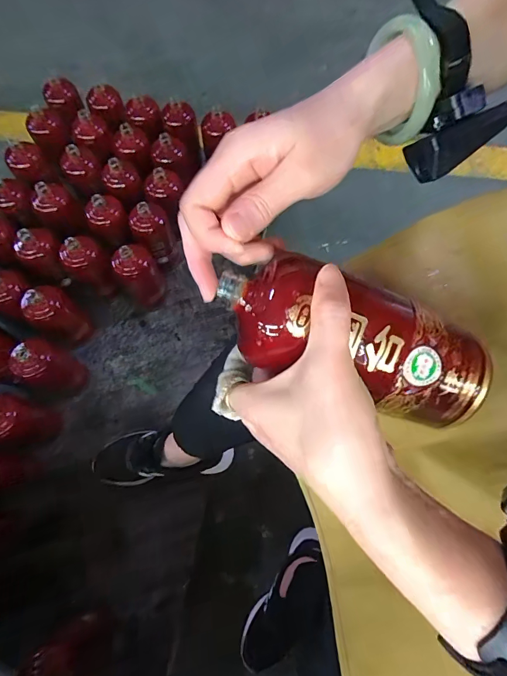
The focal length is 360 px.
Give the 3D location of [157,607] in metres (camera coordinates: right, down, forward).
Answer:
(-0.180, 0.505, 0.683)

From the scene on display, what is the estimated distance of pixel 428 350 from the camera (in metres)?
0.225

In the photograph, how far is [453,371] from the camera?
9.14 inches

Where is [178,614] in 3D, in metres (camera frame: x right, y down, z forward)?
(-0.144, 0.534, 0.703)

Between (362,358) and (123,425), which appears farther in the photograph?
(123,425)

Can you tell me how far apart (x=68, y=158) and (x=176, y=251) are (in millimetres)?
297

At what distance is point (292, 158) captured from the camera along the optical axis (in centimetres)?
20.2

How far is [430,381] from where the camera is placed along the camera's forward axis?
0.746 feet

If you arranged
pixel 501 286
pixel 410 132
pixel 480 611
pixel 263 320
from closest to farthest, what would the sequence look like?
pixel 480 611 < pixel 263 320 < pixel 410 132 < pixel 501 286

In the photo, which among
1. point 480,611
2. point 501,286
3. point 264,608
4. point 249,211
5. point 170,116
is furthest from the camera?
point 170,116

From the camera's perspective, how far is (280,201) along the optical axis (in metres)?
0.212

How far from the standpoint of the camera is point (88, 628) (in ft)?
2.031

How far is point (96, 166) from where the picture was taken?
0.829m

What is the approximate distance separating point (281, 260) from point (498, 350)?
0.211 m

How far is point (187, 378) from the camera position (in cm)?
80.1

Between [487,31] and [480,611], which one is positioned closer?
[480,611]

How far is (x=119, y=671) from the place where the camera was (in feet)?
2.103

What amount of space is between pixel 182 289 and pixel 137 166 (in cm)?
31.2

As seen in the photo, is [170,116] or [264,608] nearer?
[264,608]

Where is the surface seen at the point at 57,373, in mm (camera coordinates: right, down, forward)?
(-425, 77, 787)

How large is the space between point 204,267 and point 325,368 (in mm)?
99

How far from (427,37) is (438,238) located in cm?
14.9

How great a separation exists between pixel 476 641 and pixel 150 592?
2.269ft
